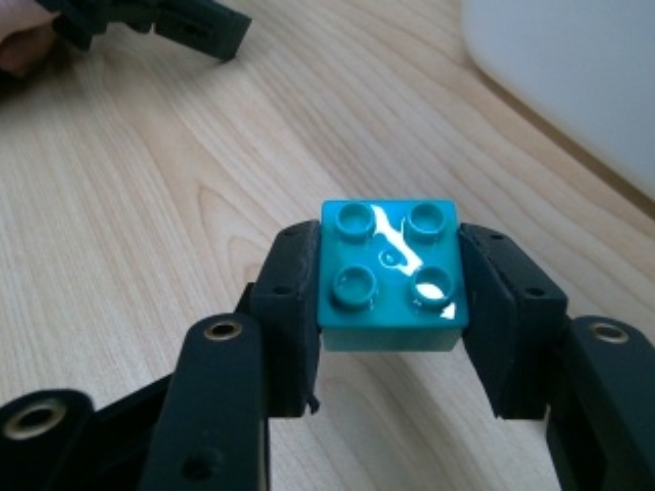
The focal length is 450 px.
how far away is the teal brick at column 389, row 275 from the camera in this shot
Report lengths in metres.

About 0.097 m

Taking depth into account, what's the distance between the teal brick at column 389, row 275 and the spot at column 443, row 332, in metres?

About 0.017 m

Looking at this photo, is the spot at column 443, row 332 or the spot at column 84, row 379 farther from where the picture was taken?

The spot at column 84, row 379

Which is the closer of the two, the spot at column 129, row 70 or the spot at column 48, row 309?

The spot at column 48, row 309

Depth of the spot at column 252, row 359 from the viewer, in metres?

About 0.065 m

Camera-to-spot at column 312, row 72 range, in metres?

About 0.215 m

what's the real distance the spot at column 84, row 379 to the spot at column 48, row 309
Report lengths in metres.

About 0.035 m

